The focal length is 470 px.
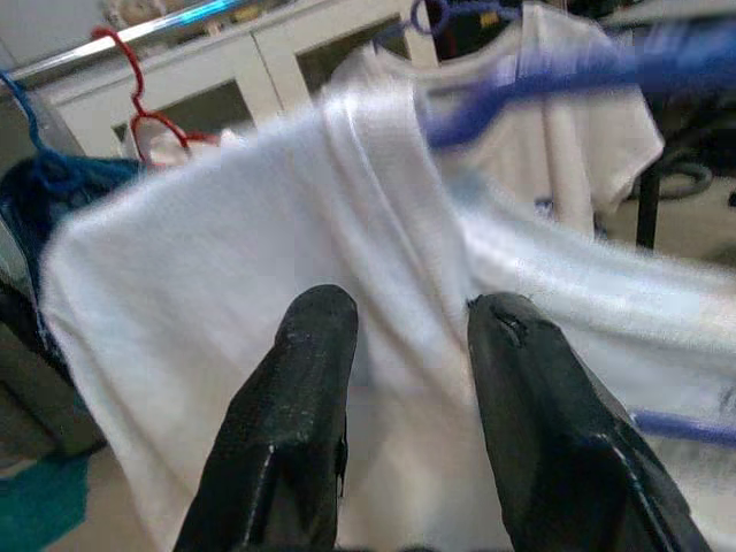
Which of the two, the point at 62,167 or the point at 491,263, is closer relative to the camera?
the point at 491,263

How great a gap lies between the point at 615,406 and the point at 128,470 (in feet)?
0.427

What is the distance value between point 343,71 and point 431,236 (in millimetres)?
525

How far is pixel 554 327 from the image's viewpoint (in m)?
0.081

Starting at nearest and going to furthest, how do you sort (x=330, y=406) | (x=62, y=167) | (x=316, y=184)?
(x=330, y=406) → (x=316, y=184) → (x=62, y=167)

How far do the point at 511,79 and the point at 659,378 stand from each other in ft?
0.257

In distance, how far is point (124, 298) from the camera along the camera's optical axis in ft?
0.378

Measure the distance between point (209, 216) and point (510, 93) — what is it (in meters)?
0.066

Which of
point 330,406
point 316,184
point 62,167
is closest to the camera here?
point 330,406

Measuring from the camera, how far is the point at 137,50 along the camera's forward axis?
424 mm

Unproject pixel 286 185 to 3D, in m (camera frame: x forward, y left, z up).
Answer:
(0.099, 0.018, 0.019)

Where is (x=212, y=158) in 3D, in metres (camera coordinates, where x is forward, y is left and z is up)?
(0.100, 0.034, 0.025)

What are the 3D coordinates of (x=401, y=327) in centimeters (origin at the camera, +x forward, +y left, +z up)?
(10.5, -0.7, -1.2)

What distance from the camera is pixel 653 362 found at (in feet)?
0.345

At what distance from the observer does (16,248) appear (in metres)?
0.481

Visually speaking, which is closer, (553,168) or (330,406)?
(330,406)

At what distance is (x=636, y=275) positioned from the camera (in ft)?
0.342

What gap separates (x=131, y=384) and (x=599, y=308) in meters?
0.119

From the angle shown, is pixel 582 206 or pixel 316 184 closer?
pixel 316 184

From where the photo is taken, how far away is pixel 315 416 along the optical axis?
0.063m

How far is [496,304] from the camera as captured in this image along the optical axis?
0.091 m

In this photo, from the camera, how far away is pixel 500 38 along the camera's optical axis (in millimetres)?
491

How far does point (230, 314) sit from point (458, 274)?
0.057 m
